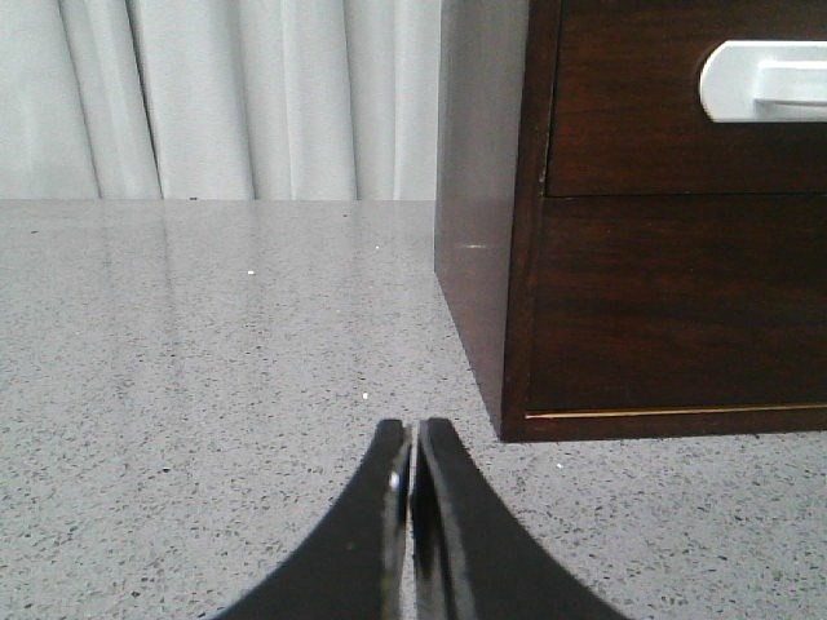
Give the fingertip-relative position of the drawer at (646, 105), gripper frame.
right by 92 mm; up by 50 mm; forward by 158 mm

